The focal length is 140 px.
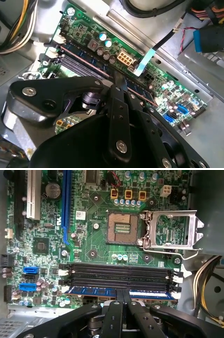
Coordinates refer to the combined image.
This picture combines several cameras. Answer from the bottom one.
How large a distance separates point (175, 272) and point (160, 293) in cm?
3.4

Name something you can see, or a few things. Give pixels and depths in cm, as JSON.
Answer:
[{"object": "motherboard", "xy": [87, 243], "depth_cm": 18.9}, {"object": "open socket", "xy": [122, 228], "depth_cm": 18.6}, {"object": "ram", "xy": [109, 292], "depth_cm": 17.8}]

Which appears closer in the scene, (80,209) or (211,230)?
(211,230)

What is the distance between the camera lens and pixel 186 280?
0.203 metres

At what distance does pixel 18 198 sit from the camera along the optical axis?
0.175 meters

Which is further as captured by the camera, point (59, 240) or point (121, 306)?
point (59, 240)

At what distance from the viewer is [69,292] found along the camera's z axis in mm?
172

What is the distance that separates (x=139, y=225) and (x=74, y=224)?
0.290ft

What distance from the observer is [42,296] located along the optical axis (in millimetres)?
195

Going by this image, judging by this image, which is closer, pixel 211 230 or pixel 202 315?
pixel 211 230

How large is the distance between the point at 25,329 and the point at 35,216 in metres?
0.145

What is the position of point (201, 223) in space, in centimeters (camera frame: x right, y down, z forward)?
(10.5, -3.7, 16.1)

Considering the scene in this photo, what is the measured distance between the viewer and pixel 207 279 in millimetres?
192

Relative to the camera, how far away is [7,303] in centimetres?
19.4

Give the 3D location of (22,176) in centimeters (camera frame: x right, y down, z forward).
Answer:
(-11.4, -10.1, 17.4)

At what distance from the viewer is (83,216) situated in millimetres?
185

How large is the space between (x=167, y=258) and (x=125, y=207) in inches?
3.55

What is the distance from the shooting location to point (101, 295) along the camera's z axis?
17.2 cm
